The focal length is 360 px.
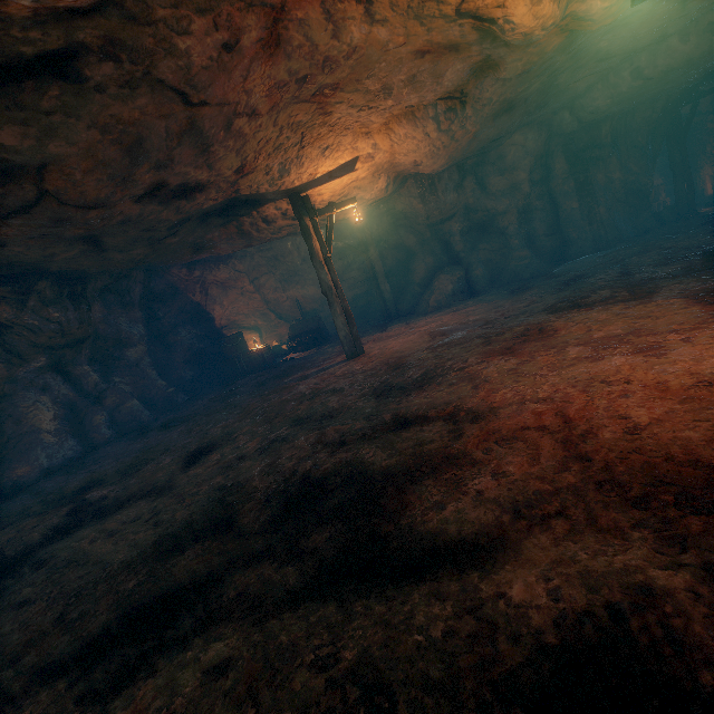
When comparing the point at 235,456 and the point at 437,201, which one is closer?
the point at 235,456

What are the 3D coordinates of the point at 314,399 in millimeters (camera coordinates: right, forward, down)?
(-871, 7238, 871)

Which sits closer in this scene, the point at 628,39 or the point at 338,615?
the point at 338,615

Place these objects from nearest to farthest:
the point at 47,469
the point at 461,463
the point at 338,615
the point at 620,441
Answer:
the point at 338,615
the point at 620,441
the point at 461,463
the point at 47,469

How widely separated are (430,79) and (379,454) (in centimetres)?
717

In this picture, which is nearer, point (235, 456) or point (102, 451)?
point (235, 456)

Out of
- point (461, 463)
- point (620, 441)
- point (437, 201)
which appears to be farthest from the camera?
point (437, 201)

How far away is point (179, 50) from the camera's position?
424cm

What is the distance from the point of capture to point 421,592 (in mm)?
2246

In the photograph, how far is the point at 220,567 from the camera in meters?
3.28

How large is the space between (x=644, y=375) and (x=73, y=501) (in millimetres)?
8397

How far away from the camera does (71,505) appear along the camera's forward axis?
229 inches

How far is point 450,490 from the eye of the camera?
10.3ft

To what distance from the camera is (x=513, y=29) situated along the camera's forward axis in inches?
210

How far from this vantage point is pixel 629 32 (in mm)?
8305

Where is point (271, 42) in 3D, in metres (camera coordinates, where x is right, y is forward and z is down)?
(-1.19, 4.97, -4.37)

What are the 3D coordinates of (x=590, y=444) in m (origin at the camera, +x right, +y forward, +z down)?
(1.99, 3.04, 0.75)

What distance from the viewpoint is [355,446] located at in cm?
450

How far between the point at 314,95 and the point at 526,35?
356cm

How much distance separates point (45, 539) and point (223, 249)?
9.35 meters

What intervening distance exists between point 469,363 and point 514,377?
4.00 feet

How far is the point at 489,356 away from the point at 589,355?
155cm

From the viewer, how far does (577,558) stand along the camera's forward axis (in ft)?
6.85
